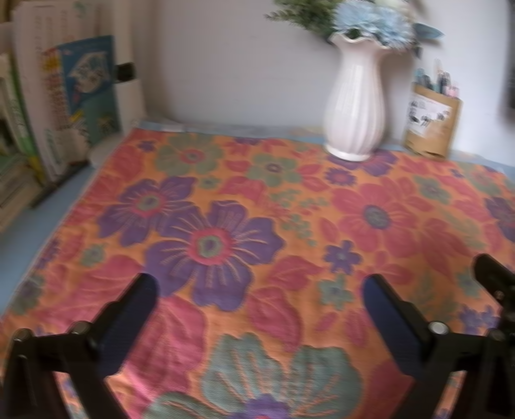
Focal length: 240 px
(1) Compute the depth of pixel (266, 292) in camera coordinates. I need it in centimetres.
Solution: Close to 16.4cm.
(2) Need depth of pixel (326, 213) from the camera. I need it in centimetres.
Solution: 23.2cm.
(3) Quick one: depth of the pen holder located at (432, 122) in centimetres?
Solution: Somewhere near 30.7cm.
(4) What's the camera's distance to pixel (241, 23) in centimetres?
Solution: Depth: 31.3cm.
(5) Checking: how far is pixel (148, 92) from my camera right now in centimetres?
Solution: About 39.4cm.
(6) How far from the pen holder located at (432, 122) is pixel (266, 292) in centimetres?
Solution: 37.3cm
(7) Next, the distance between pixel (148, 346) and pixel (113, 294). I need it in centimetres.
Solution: 5.3cm or so.
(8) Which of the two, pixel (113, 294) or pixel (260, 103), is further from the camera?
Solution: My answer is pixel (260, 103).
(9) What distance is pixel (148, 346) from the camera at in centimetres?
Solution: Its depth is about 12.6cm.
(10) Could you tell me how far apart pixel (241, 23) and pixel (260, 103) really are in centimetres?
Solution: About 15.0cm.
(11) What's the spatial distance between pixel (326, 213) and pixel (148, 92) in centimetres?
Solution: Roughly 39.3cm.
